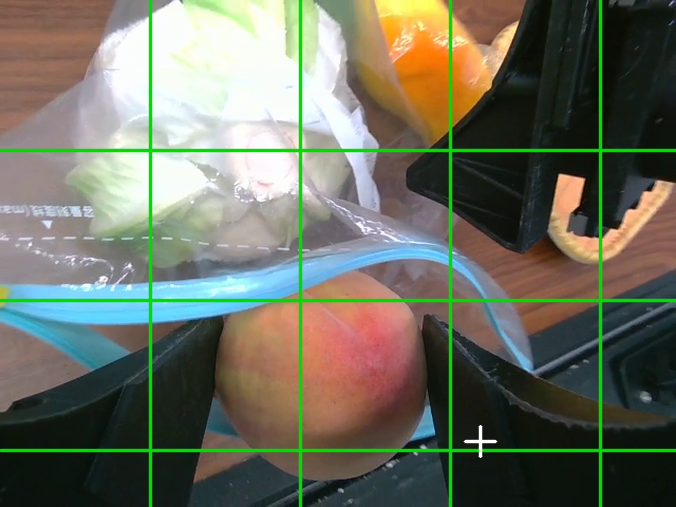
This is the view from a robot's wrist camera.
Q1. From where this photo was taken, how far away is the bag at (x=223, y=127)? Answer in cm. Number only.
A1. 13.8

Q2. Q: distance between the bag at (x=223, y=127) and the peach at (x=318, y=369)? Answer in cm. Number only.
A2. 8.6

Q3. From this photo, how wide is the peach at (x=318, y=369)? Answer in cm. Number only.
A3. 6.2

